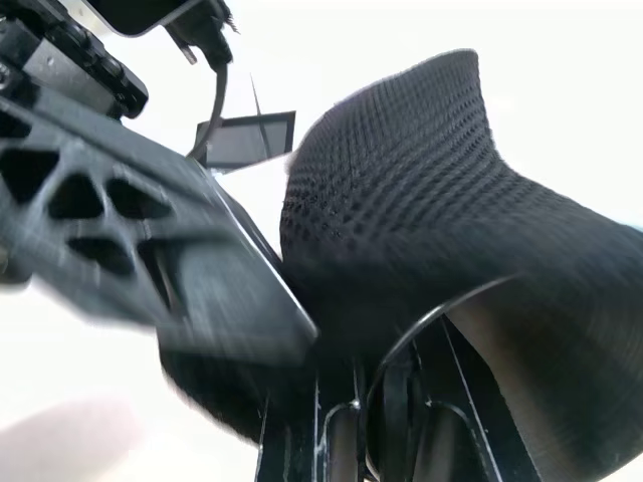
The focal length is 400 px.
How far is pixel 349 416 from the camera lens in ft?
0.195

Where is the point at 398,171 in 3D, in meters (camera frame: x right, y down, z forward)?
(0.015, -0.013, 0.071)

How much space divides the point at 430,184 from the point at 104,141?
0.055 meters

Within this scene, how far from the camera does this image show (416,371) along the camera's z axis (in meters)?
0.063

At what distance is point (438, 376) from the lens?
0.062 meters

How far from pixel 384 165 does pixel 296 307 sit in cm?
3.1

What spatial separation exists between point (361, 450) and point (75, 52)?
111 millimetres

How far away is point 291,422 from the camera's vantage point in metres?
0.059

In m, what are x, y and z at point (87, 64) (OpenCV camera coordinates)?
(-0.060, -0.047, 0.104)

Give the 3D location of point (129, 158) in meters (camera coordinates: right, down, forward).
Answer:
(-0.030, -0.014, 0.064)

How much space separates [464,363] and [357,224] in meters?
0.029

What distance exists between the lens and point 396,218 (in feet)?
0.214

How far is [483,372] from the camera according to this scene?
64 millimetres

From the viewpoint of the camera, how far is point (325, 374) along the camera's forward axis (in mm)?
63

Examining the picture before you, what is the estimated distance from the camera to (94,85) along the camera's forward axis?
0.354ft

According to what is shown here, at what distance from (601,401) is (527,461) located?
3.3 centimetres

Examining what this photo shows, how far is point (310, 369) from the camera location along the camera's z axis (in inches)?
2.51
